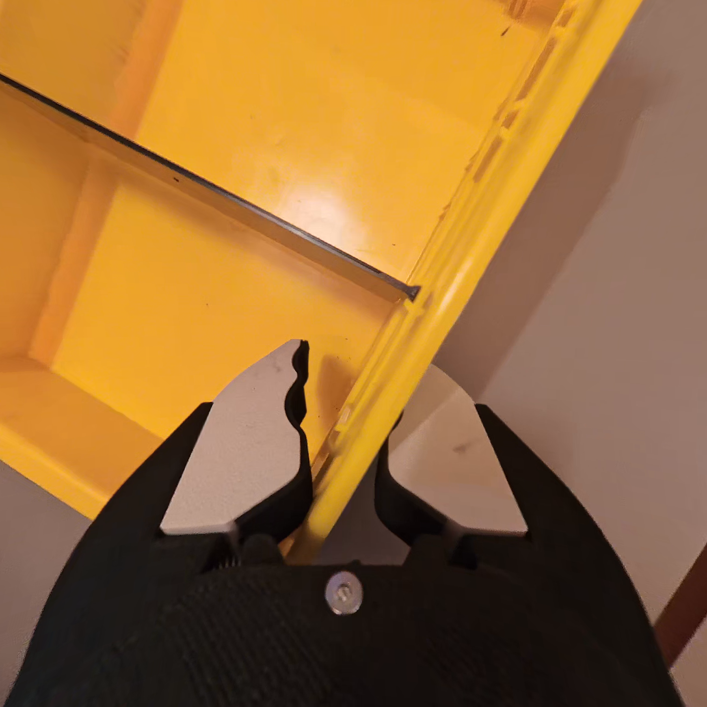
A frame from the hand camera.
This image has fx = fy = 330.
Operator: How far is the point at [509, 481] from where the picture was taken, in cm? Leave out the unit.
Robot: 7.2
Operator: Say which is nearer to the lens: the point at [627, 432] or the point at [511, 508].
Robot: point at [511, 508]
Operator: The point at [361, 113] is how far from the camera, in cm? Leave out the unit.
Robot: 15.6
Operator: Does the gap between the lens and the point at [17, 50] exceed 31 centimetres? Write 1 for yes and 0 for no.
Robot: 0
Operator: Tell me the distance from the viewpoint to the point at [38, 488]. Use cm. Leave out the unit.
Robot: 20.7
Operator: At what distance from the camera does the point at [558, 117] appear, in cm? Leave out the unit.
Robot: 6.7
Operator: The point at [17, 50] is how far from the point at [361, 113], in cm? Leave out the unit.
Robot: 14.2
